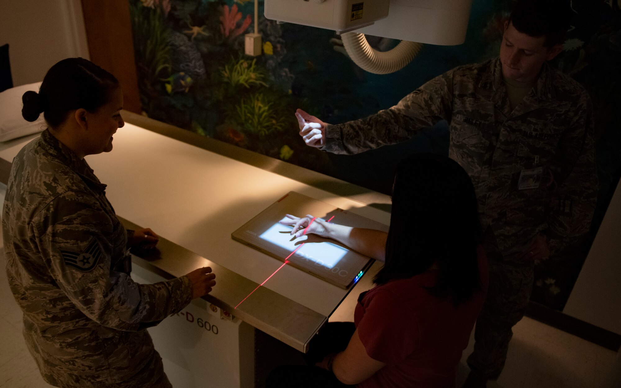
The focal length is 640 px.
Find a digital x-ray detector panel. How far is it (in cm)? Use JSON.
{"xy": [314, 245], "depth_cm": 213.0}
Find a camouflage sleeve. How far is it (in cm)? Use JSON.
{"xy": [573, 181], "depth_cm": 211.3}
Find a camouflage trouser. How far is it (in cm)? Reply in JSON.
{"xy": [500, 311], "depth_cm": 232.1}
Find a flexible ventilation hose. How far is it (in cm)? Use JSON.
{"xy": [378, 56], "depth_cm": 228.0}
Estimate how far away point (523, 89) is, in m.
2.064
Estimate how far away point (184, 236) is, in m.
2.172
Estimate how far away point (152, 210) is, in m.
2.298
